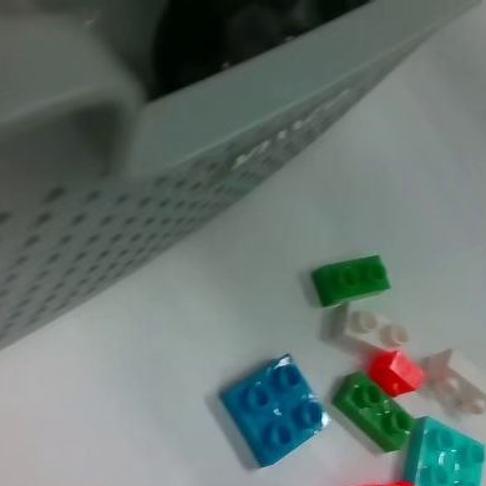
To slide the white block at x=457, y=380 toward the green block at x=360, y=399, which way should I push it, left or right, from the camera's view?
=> left
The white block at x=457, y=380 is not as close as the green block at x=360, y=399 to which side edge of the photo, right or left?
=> left
